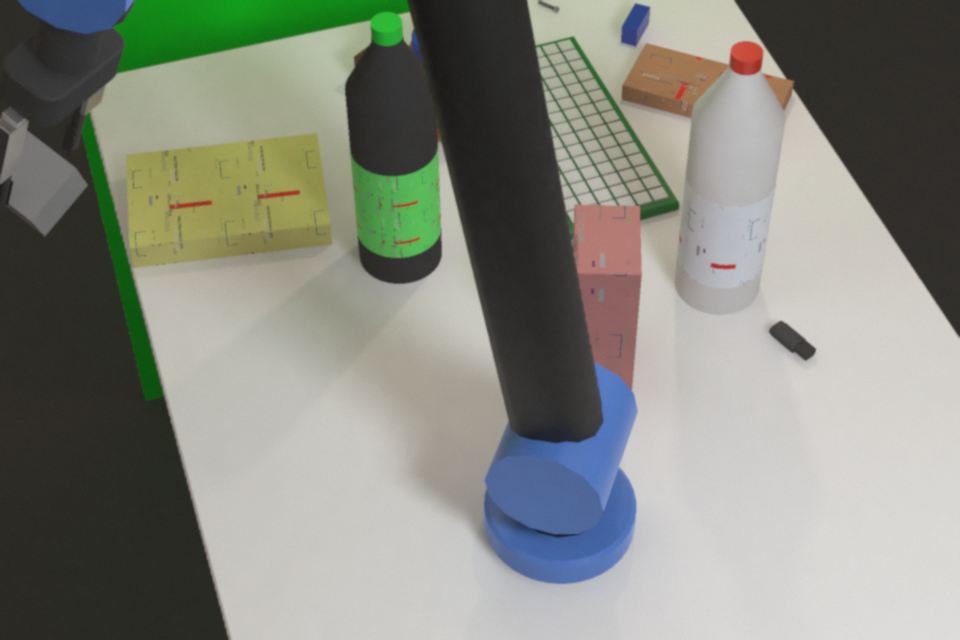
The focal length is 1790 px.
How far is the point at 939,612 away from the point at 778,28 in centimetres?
211.9

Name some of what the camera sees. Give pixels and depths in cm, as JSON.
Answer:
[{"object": "plug", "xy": [792, 340], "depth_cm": 179.2}, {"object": "box", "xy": [610, 282], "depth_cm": 164.5}]

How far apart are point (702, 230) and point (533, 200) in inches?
18.32

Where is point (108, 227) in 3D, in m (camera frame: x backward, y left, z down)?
(-2.617, 0.544, -0.136)

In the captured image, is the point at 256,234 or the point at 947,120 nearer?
the point at 256,234

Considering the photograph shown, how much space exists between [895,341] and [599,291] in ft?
1.142

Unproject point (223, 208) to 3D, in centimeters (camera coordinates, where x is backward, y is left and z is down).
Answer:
(-190.1, 27.3, -11.9)

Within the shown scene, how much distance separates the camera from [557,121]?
2007mm

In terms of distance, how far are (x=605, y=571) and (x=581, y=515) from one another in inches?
4.04

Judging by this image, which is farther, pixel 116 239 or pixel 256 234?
pixel 116 239

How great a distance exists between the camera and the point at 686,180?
1.745 meters

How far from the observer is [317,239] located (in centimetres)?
189.7

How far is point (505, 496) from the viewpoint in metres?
1.557

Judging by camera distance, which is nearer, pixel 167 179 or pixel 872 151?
pixel 167 179

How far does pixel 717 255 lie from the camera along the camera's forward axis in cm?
176.9

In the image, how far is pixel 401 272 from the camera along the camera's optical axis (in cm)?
185.3

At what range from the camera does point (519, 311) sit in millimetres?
1400

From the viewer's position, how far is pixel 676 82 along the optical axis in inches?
80.34
